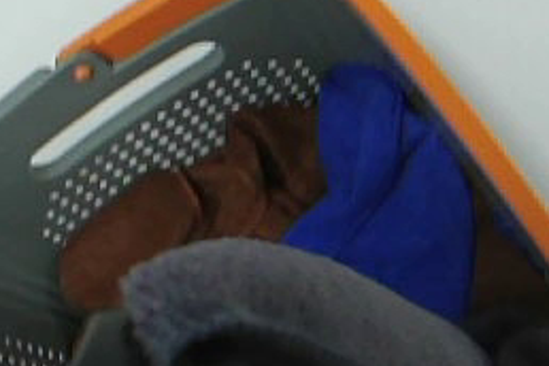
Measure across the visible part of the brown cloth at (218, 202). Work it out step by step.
Physical span ≈ 16.2 cm
Edge pixels: (73, 303), (315, 136)
Apparent span = √((315 − 73)² + (303 − 136)²) = 294 px
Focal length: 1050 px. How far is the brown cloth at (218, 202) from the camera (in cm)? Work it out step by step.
Distance from the camera = focal length × physical span / apparent span = 1050 × 16.2 / 294 = 57.9 cm
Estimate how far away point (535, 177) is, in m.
0.56
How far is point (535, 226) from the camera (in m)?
0.37
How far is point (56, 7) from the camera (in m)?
0.76
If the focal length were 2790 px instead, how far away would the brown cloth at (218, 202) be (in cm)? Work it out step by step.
Distance from the camera = focal length × physical span / apparent span = 2790 × 16.2 / 294 = 153.7 cm
